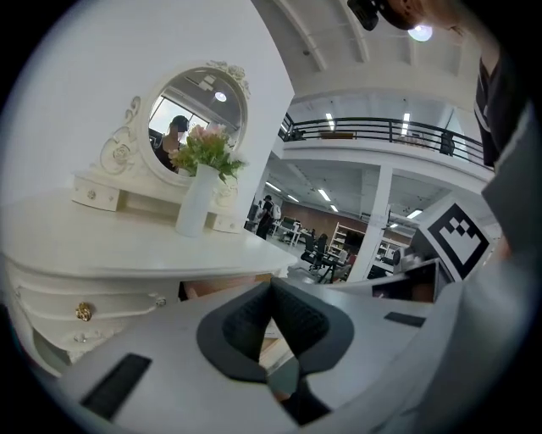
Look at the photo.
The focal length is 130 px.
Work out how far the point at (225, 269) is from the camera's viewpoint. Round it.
11 inches
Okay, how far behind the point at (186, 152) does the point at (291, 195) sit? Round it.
202 inches
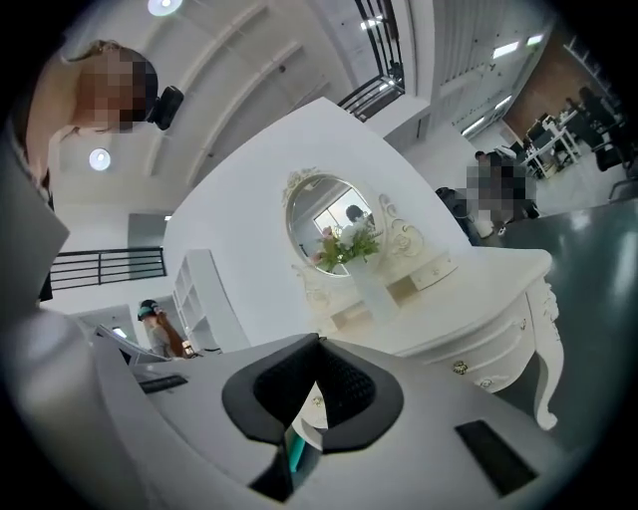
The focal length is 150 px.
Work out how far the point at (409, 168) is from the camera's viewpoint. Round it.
23 inches
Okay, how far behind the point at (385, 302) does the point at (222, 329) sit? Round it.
24 inches
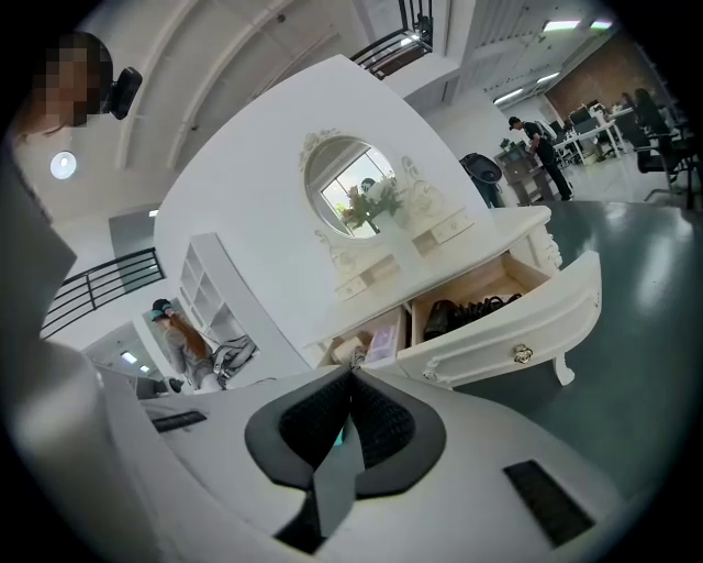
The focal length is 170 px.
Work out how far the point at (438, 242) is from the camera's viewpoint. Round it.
25 inches
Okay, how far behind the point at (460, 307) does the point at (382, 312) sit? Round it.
6 inches
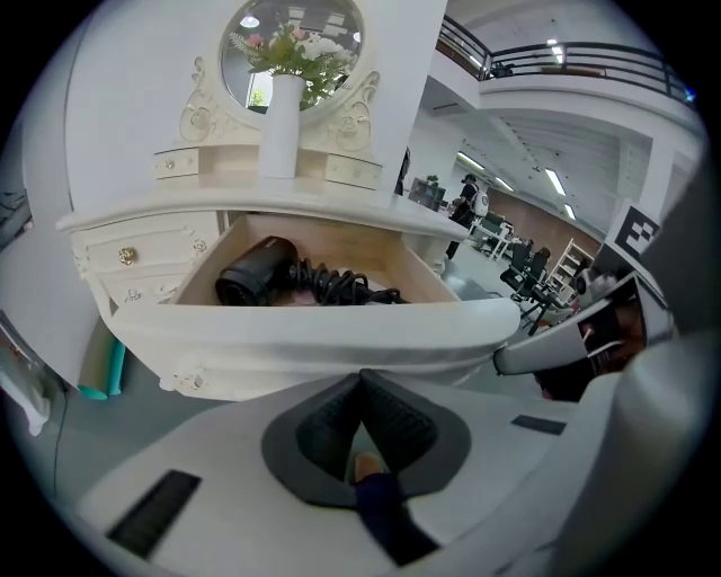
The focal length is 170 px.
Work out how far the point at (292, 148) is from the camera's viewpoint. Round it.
12 inches
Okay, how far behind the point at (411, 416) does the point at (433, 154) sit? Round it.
115 inches
